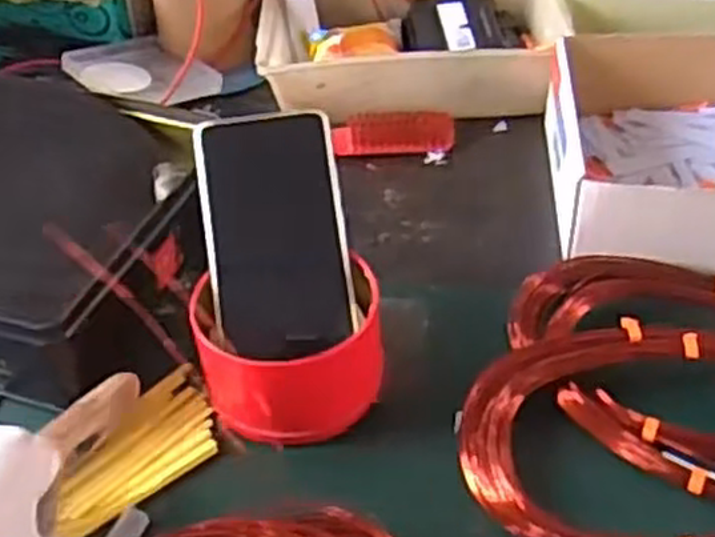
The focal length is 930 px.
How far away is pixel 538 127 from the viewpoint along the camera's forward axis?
73.8cm

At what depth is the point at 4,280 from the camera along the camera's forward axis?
0.572 meters

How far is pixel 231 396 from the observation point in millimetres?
528

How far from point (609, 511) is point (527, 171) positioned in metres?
0.292

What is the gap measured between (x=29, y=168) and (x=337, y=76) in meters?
0.248

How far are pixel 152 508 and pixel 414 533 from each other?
141 millimetres

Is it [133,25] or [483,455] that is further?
[133,25]

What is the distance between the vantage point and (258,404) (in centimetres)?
52.2

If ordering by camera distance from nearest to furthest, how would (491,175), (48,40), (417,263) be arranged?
(417,263) < (491,175) < (48,40)

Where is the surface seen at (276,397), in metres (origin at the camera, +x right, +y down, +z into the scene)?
(-0.044, 0.070, 0.513)

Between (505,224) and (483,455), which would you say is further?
(505,224)

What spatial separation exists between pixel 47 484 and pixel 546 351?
0.921 ft

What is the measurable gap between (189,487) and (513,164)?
1.154 ft

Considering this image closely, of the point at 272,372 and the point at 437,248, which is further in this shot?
the point at 437,248

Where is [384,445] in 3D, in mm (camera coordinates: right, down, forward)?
(15, 101, 537)

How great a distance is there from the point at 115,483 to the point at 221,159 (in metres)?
0.218

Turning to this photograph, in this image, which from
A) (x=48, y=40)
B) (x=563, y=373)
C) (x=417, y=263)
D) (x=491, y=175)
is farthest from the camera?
(x=48, y=40)

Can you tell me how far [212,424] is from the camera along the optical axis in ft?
1.770

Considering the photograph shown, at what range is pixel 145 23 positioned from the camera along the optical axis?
84.3 centimetres

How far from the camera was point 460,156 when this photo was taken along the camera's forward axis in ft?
2.391

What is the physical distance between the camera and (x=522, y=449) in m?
0.524

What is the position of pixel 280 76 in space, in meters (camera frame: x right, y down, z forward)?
(-0.061, -0.151, 0.728)

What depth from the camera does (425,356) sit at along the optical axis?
1.876ft
